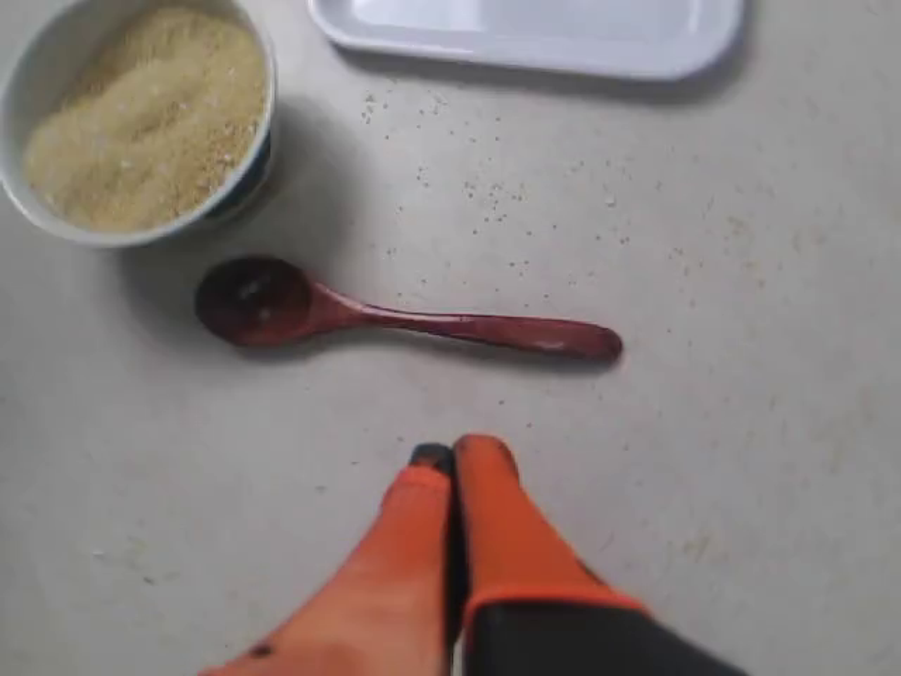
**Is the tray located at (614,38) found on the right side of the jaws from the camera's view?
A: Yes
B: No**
A

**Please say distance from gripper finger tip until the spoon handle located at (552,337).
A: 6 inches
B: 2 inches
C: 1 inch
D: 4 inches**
A

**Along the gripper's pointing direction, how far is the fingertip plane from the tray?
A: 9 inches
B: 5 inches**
A

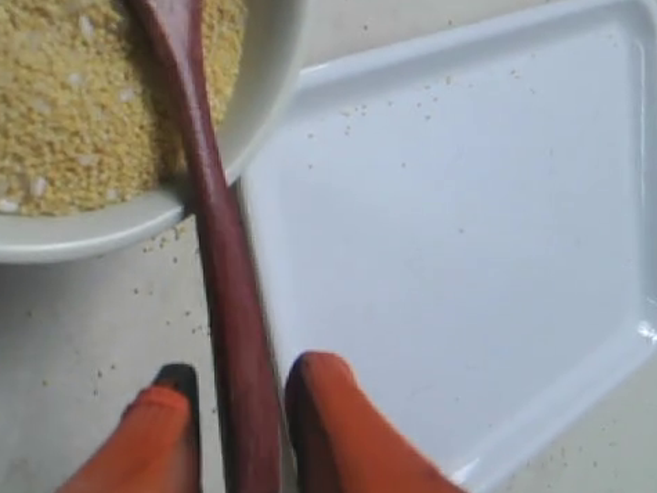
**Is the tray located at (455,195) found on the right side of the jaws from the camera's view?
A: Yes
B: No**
A

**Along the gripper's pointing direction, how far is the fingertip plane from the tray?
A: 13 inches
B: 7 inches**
B

